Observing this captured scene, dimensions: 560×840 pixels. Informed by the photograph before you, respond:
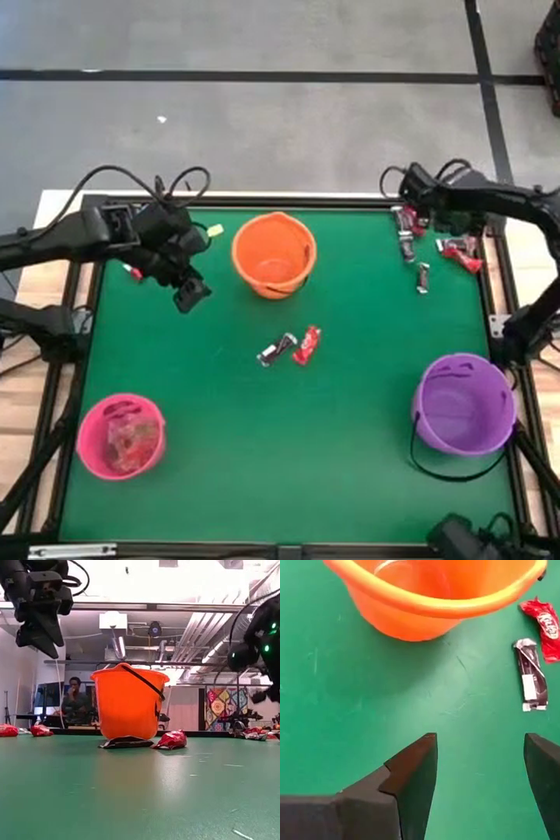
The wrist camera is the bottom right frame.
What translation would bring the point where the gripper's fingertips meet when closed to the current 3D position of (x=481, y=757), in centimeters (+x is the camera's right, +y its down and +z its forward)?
(3.9, 4.3, 16.3)

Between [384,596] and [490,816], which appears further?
[490,816]

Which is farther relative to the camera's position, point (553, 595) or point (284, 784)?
point (553, 595)

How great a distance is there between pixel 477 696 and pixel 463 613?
0.146 meters

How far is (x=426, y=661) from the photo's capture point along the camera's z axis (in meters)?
0.274

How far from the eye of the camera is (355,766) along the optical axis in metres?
0.250

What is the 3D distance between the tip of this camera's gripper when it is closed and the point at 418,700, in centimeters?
16.5

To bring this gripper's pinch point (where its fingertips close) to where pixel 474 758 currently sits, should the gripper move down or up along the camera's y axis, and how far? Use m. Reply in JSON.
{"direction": "down", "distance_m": 0.044}

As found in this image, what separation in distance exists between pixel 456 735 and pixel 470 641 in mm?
108

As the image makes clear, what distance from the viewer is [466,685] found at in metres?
0.277

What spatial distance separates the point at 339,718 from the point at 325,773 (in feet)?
0.169

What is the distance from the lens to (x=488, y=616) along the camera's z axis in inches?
11.51

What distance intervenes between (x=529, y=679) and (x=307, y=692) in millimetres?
231

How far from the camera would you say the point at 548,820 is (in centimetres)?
7.8

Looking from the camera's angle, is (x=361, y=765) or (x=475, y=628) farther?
(x=475, y=628)

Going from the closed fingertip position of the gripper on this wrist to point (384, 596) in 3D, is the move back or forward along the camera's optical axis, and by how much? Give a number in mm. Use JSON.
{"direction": "forward", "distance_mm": 32}

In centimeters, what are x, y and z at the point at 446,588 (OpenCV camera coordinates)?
(2.9, -12.0, 26.9)

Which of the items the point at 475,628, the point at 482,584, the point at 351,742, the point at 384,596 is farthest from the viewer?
the point at 475,628

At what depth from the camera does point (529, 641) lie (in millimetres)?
288

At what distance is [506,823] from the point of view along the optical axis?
264mm

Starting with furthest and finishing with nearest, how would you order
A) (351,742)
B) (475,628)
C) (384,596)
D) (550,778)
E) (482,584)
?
(475,628), (351,742), (482,584), (384,596), (550,778)

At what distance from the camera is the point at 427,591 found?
27.5 cm

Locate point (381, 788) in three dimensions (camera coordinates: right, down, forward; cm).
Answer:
(-0.9, 2.1, 6.3)

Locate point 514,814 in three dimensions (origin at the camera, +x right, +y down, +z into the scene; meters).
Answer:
(0.105, 0.128, 0.266)

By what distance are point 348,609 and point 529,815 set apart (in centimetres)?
29.5

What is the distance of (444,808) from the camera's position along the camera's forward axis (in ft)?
0.842

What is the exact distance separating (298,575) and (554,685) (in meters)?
0.303
